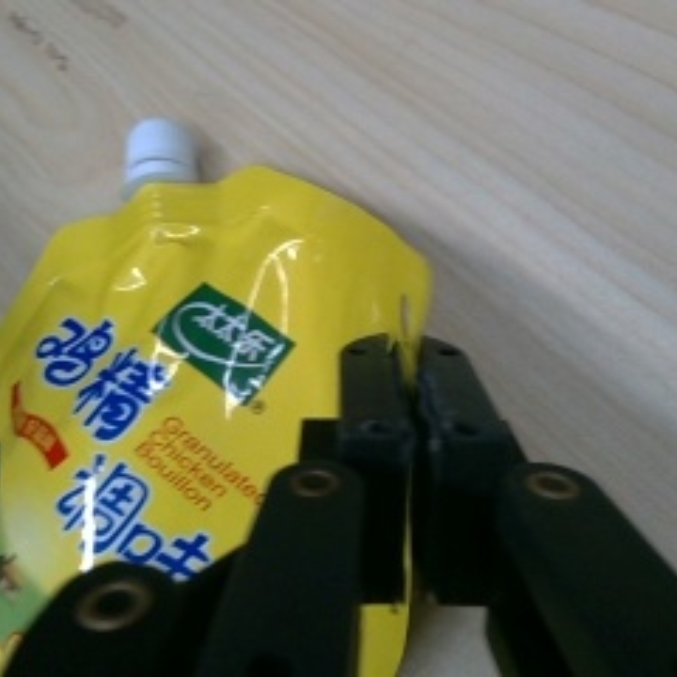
How wide is the white screw cap, so I know how far to open the claw?
Around 2.1cm, I'd say.

Need depth of the white screw cap from the camera.
I'd say 17.0cm.

